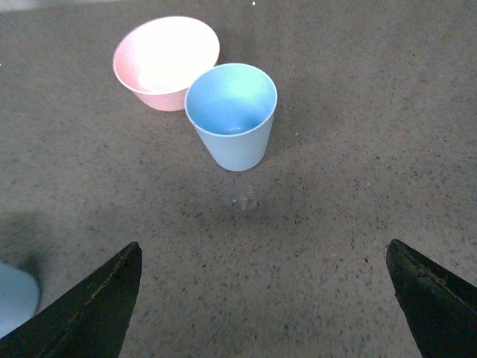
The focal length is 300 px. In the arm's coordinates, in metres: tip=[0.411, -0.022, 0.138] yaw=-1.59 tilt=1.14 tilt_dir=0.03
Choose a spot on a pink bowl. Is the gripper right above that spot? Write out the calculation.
Pink bowl: pixel (165, 63)
Going straight down, the gripper lands at: (267, 330)
Offset right in the picture ≈ -0.114 m
Offset up in the picture ≈ 0.301 m
Picture right, in the arm's axes = (cos(yaw), sin(yaw)) = (cos(-1.59), sin(-1.59)) = (-0.019, -1.000)
Picture up, in the arm's axes = (-sin(yaw), cos(yaw)) = (1.000, -0.019)
Move = offset right · picture right + offset up · picture up = -0.114 · (-0.019, -1.000) + 0.301 · (1.000, -0.019) = (0.303, 0.108) m
New position = tip + move = (0.411, -0.022) + (0.303, 0.108) = (0.714, 0.086) m
Distance to move = √(0.303² + 0.108²) = 0.322 m
Lined up (within 0.02 m)? 0.322 ≥ 0.02, so no
